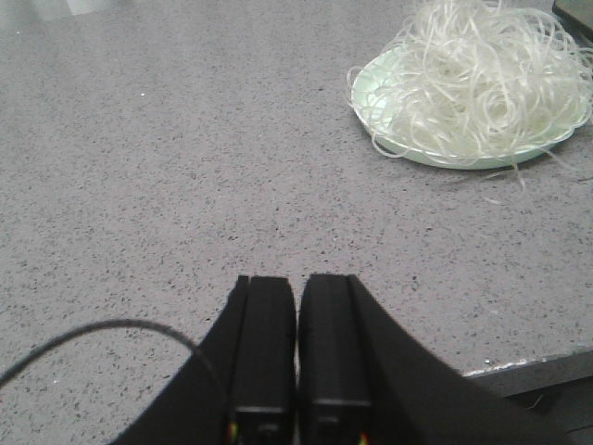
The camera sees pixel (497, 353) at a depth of 24.5 centimeters.
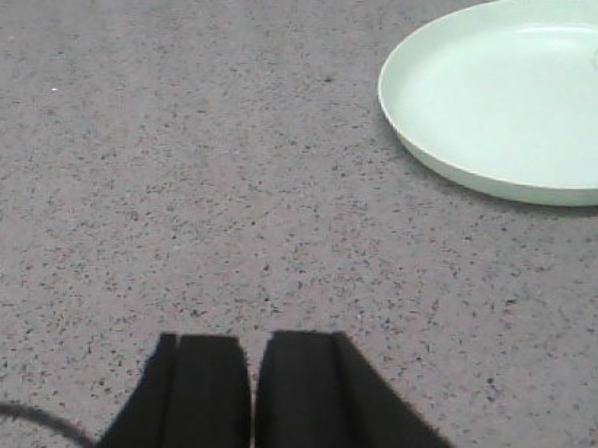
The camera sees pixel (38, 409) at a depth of 30.1 centimeters.
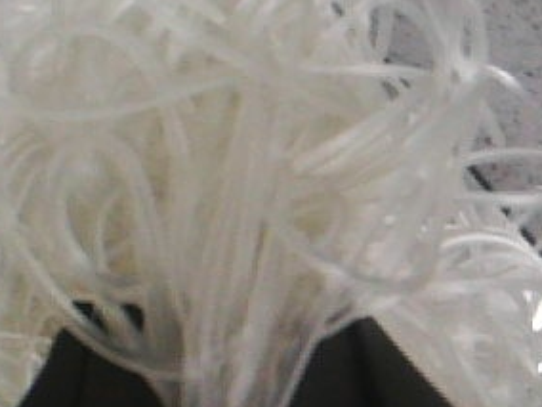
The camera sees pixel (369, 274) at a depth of 10.9 centimeters.
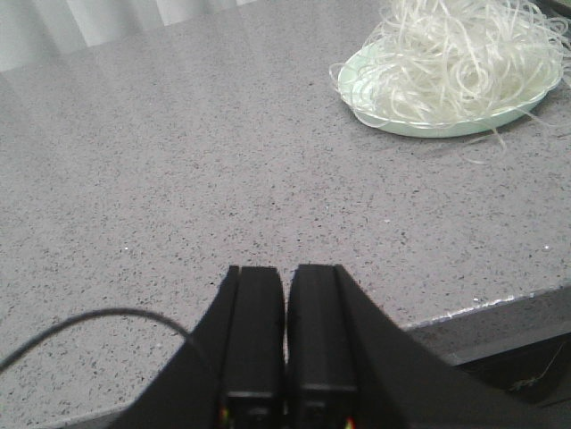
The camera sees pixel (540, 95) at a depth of 33.7 centimeters.
